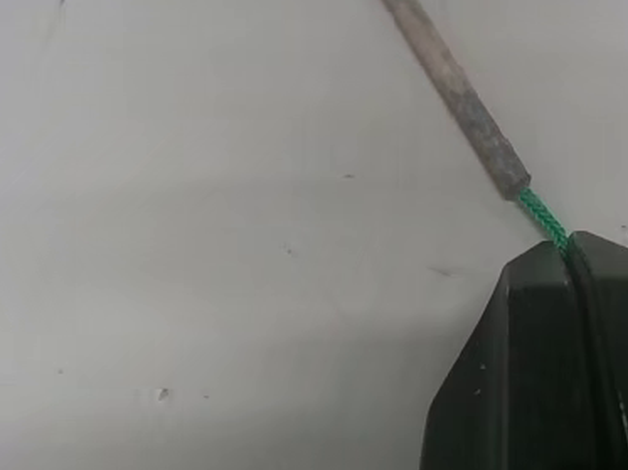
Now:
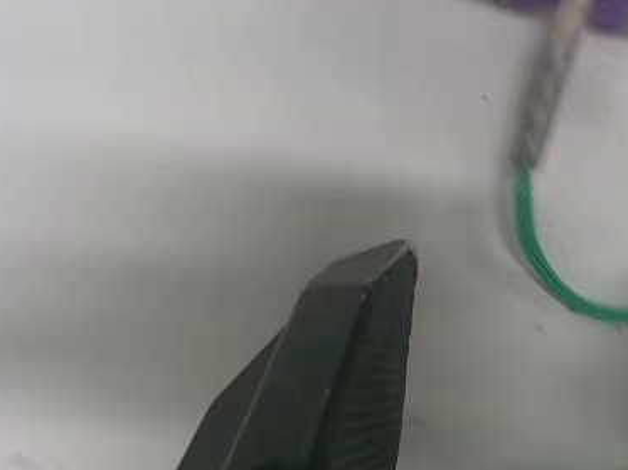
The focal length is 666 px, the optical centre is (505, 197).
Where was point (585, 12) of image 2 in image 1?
moved
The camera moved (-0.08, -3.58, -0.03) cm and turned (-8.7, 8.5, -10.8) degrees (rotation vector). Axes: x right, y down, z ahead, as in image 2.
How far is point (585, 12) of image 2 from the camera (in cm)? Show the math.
Same point in image 1: it moved, so can't triangulate
Estimated depth ~ 10.7 cm
